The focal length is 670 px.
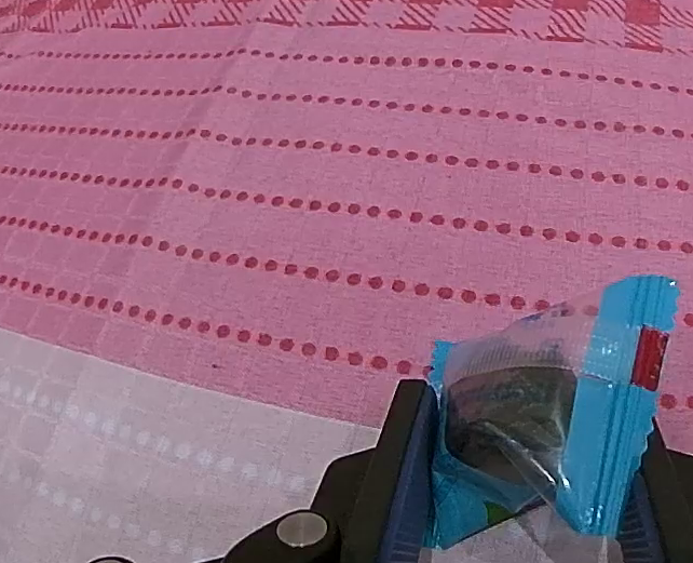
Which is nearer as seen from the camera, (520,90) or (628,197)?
(628,197)

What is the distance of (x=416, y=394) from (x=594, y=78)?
11.8 centimetres

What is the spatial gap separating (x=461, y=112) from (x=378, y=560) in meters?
0.13

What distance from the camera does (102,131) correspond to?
0.686 ft

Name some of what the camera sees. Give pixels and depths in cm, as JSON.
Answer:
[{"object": "small blue snack packet", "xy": [576, 399], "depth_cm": 9.6}]

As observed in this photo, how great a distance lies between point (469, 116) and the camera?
17.7cm

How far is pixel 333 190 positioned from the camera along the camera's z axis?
0.558 feet

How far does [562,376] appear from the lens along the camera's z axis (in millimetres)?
99

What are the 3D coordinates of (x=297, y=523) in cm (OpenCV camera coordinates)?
(-0.8, 3.2, 8.5)

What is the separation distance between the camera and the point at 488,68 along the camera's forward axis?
187 mm

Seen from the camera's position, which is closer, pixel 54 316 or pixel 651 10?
pixel 54 316

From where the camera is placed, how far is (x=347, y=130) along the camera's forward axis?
0.18 metres

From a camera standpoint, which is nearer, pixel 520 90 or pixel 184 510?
pixel 184 510

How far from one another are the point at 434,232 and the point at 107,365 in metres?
0.09

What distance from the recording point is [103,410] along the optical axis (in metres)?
0.15

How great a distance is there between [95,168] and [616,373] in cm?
16.7

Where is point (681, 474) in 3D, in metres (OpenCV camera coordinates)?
(0.047, 0.029, 0.084)

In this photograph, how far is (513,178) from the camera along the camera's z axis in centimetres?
16.0
